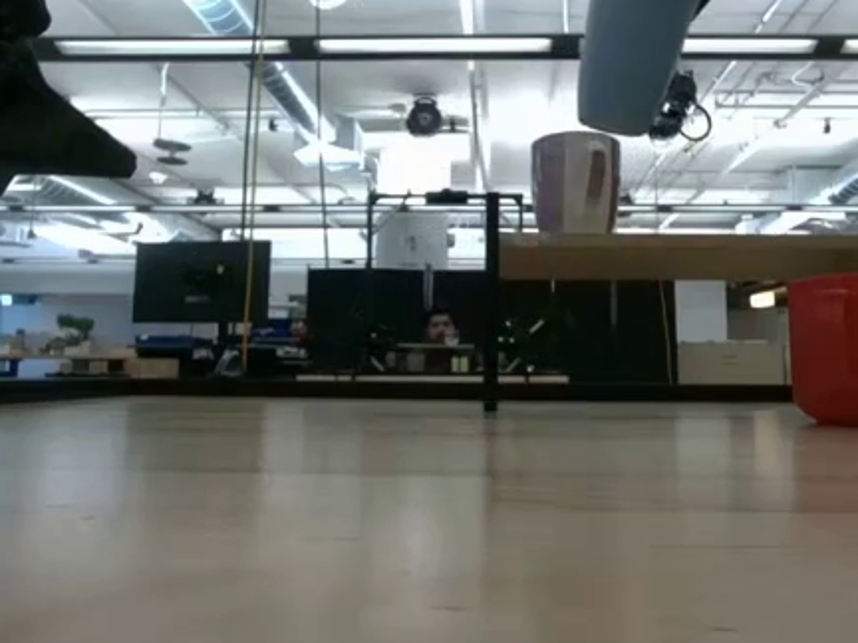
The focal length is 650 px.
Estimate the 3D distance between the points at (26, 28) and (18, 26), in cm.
0.7
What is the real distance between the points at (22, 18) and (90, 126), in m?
0.090
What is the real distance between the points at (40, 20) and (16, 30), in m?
0.017
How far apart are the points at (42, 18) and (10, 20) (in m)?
0.024
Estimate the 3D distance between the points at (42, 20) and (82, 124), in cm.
9.6
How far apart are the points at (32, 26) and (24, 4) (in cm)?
2.4
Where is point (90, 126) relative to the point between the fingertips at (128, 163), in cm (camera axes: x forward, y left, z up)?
-2.0, 1.1, 1.8
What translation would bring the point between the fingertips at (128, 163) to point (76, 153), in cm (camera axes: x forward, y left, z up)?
-2.5, 1.5, 0.0
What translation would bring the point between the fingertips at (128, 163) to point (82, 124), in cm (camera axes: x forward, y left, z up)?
-2.3, 1.4, 1.8
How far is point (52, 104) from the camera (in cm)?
36.6
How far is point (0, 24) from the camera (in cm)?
38.3
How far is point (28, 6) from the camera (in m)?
0.391
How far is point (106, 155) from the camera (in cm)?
38.0
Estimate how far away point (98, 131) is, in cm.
37.8
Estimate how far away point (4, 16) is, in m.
0.381
